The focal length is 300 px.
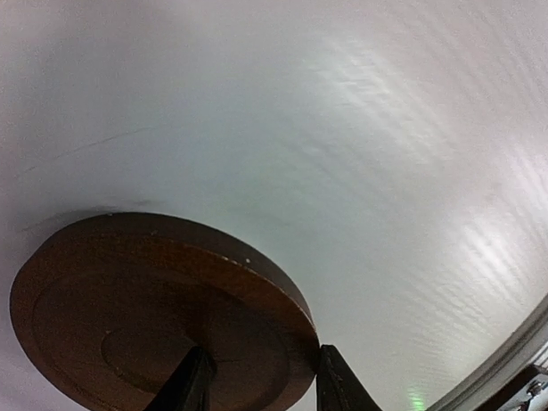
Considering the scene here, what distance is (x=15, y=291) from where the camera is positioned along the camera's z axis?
68 mm

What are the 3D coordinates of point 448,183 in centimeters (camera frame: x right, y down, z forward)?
(5.2, -0.6, 8.0)

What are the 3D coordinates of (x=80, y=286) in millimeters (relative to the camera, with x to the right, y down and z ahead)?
(-53, 23, 70)

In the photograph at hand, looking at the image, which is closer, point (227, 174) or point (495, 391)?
point (227, 174)

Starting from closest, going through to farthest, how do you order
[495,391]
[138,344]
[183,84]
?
[183,84] < [138,344] < [495,391]

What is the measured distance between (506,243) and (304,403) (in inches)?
4.41

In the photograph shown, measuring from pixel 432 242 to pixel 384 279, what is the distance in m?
0.020

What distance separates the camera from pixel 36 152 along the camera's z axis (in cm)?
6.0

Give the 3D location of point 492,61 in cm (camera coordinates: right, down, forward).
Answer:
(6.3, -4.1, 6.5)

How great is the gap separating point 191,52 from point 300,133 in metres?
0.031

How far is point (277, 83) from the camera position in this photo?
63 millimetres

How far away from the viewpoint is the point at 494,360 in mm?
143

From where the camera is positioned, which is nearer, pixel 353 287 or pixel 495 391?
pixel 353 287

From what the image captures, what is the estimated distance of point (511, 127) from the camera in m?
0.075

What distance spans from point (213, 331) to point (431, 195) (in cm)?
7.4

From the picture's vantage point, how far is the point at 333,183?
75mm

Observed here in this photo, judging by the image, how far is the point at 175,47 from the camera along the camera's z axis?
5.6 cm

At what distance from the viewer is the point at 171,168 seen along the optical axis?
67 millimetres

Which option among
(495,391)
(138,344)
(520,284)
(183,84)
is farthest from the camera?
(495,391)

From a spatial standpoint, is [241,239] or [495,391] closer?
[241,239]

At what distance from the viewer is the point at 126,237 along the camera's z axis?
0.064m

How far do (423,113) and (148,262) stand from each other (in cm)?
7.9
